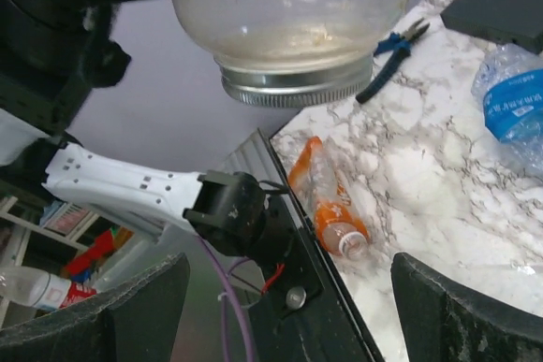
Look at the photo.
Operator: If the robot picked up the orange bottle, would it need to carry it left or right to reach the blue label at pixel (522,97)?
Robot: right
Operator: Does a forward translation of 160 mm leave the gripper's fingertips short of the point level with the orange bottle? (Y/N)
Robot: Y
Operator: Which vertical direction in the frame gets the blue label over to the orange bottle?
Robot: down
